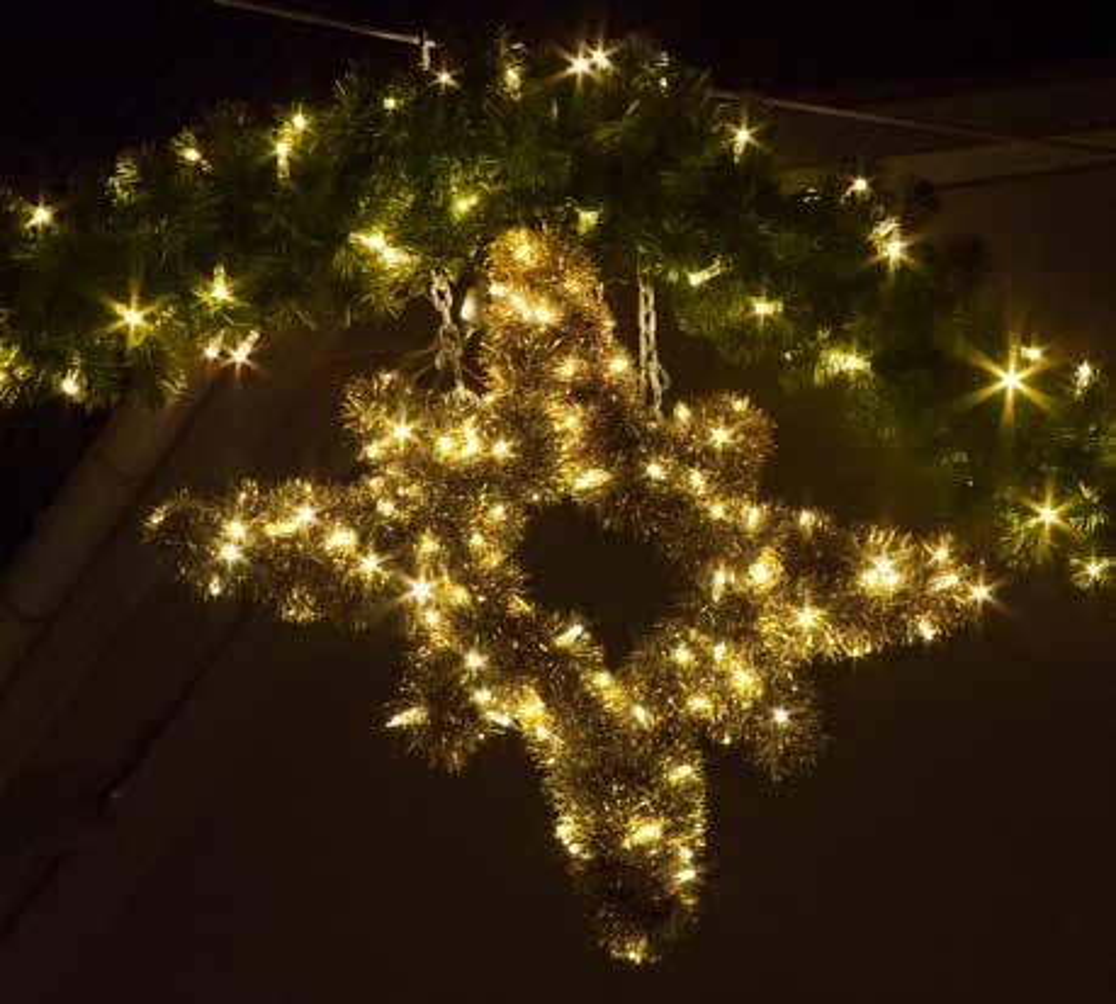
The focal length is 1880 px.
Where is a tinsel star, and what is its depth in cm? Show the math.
Location: (538, 655)
Opposite edges: (173, 502), (815, 720)
Size in the image = √((815 - 173)² + (720 - 502)²) = 678 px
Actual size ≈ 68.0 cm
Distance = focal length · actual size / size in the image = 1880 · 68.0 / 678 = 188.6 cm
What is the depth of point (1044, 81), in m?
2.25
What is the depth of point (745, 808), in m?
2.62
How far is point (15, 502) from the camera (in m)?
2.58
